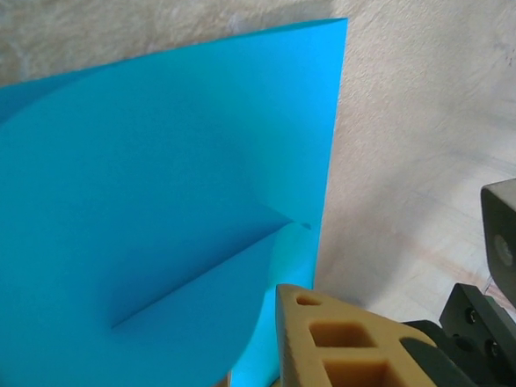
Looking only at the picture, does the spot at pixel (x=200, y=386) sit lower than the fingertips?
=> yes
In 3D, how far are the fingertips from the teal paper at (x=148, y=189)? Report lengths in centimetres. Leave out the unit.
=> 4.9
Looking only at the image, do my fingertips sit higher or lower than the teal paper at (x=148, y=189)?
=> lower
